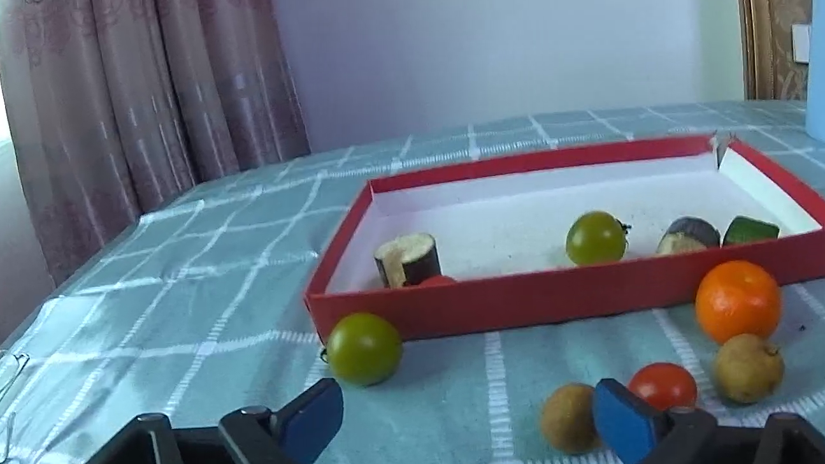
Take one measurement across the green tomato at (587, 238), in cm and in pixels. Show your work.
Real size ≈ 3.5 cm
Edge pixels: (566, 238), (626, 238)
Size in pixels = 626 - 566 = 60 px
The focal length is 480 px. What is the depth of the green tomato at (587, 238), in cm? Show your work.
Depth = focal length * real size / size in pixels = 480 * 3.5 / 60 = 28.0 cm
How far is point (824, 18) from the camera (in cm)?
39.3
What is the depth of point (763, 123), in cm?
53.4
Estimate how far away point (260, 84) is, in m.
1.190
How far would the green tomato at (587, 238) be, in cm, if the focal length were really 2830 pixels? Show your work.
Depth = focal length * real size / size in pixels = 2830 * 3.5 / 60 = 165.1 cm
